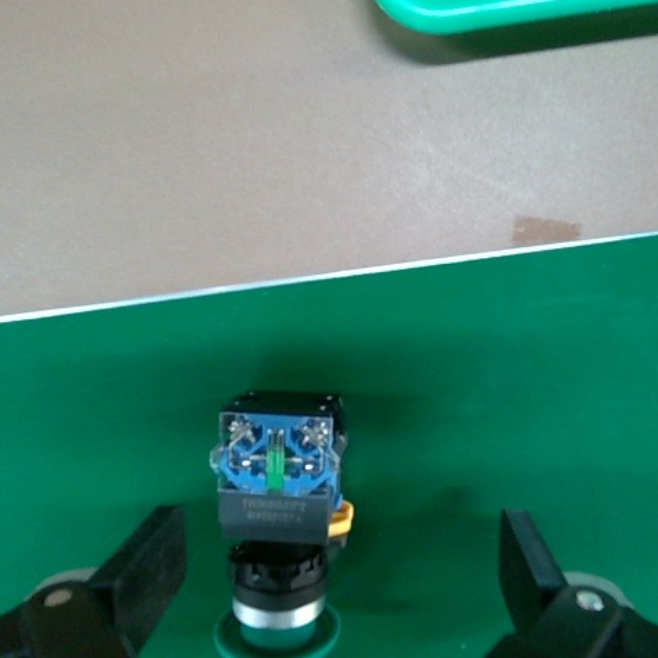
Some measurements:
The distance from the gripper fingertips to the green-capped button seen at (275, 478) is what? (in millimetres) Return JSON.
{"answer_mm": 28}
